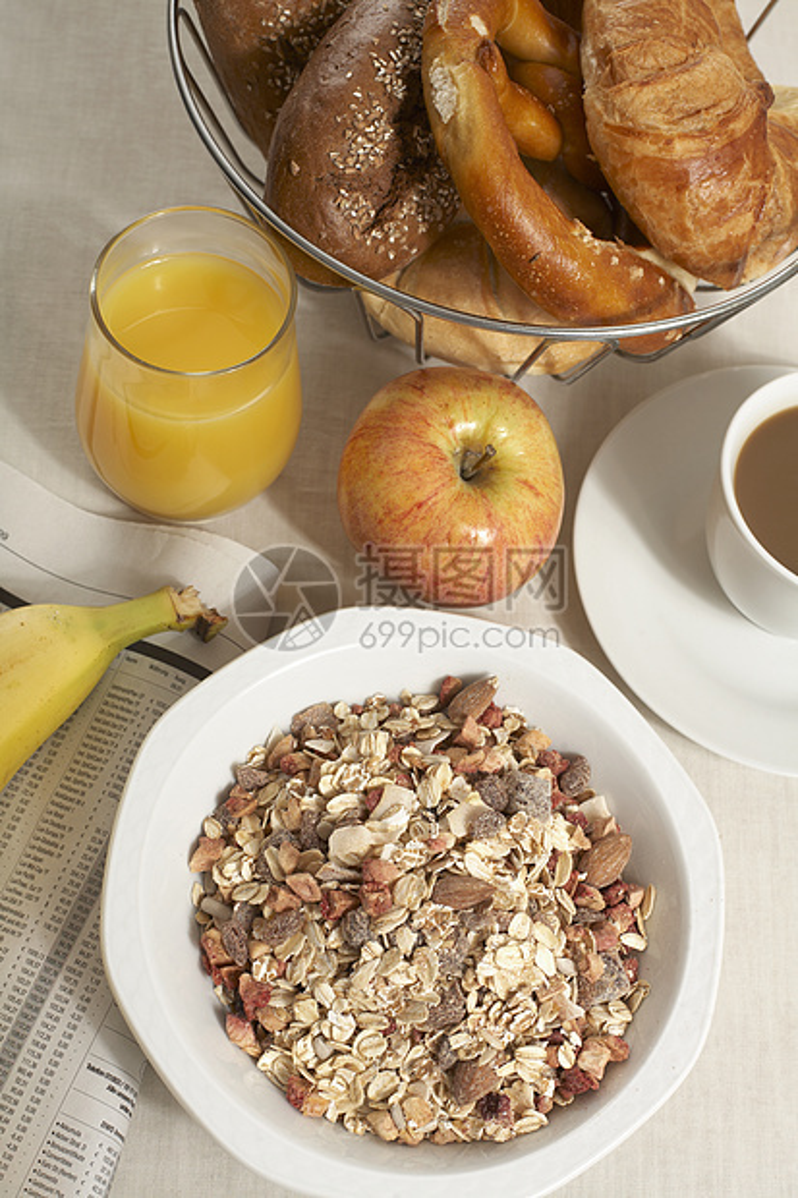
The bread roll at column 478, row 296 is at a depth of twenty-one inches.
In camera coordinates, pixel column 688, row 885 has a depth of twenty inches.
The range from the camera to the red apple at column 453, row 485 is twenty-one inches.
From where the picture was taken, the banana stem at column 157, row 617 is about twenty-one inches away.
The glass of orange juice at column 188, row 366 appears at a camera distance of twenty-one inches.
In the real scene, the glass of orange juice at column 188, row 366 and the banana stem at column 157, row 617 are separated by three inches, point to point.
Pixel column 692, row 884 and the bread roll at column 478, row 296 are eight inches apart.
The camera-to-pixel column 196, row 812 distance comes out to twenty inches.
